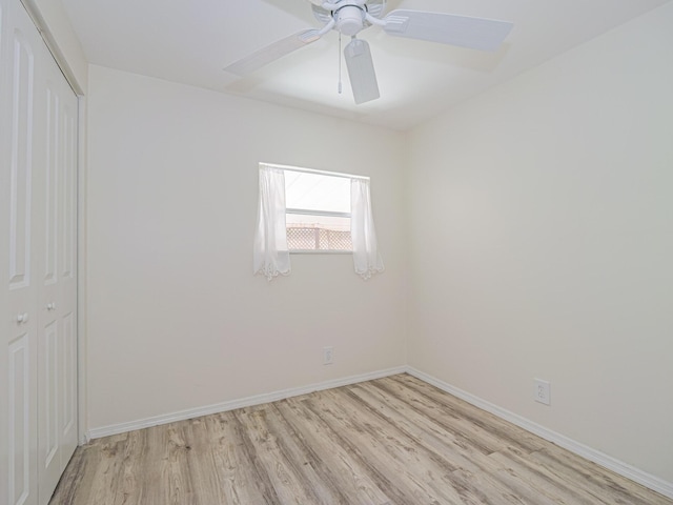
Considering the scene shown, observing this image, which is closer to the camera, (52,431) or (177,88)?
(52,431)

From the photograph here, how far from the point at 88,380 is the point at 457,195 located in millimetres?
2981

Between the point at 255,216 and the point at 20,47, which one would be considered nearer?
the point at 20,47

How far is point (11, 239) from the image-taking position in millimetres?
1235

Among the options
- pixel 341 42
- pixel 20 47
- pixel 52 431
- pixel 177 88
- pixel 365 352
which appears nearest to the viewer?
pixel 20 47

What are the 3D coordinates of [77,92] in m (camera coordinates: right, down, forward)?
(-1.57, -0.97, 2.08)

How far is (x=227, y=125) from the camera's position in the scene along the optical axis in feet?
8.68

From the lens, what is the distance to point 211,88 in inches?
101

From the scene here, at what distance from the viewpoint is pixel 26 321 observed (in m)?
1.35

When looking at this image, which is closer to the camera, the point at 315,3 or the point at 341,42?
the point at 315,3

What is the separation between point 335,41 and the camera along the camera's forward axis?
2.01 meters

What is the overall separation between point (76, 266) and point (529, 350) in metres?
2.94

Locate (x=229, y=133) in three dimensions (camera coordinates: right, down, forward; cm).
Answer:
(-82, -92, 265)

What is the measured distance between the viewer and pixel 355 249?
3160mm

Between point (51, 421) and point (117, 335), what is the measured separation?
0.70 meters

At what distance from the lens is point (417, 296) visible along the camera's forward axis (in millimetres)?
3314

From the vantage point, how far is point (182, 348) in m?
2.47

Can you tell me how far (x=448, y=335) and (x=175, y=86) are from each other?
289cm

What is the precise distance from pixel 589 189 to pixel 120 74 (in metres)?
3.05

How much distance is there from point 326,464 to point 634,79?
266cm

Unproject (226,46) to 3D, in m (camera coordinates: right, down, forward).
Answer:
(-0.66, -1.23, 2.05)

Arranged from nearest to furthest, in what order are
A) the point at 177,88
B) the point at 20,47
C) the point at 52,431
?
the point at 20,47, the point at 52,431, the point at 177,88

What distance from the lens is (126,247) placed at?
2305mm
